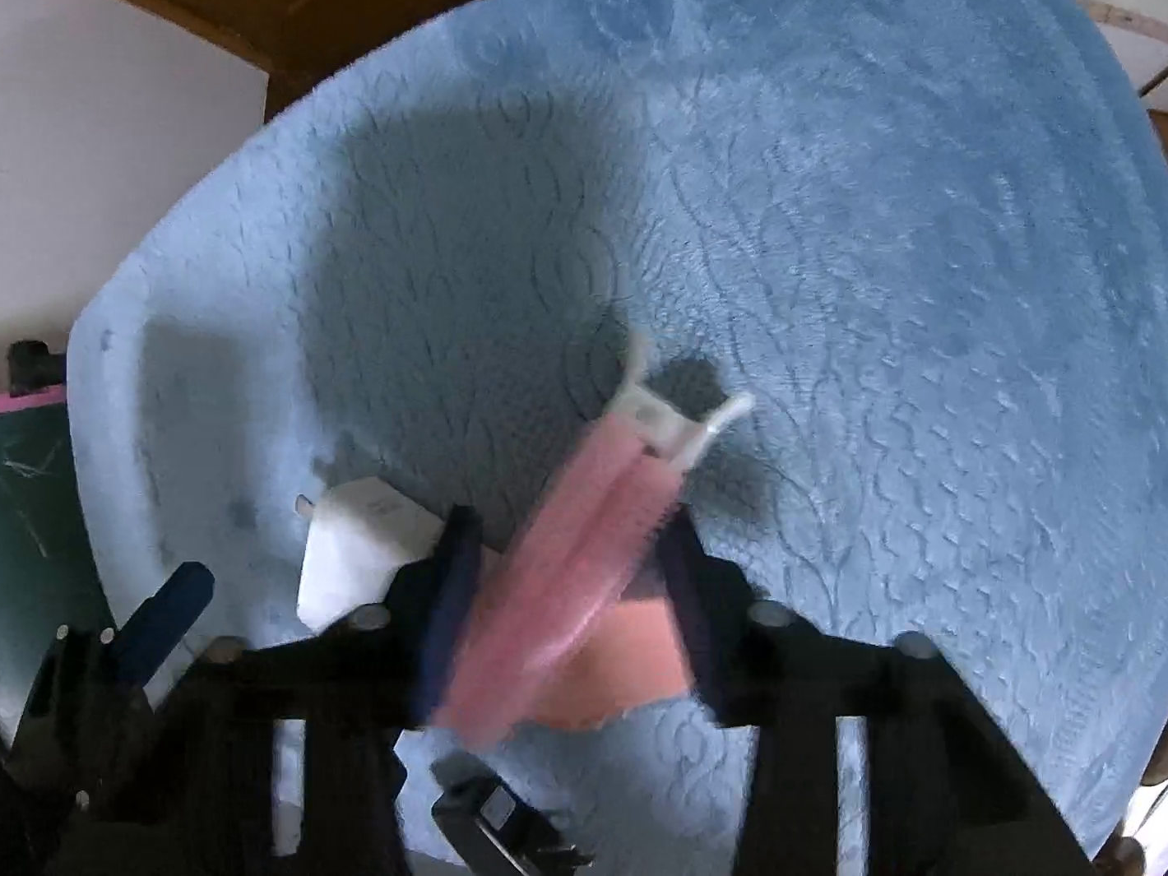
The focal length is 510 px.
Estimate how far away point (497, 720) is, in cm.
10.0
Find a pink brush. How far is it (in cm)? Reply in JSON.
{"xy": [583, 547], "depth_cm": 10.0}
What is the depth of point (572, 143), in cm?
13.0
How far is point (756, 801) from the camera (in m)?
0.04
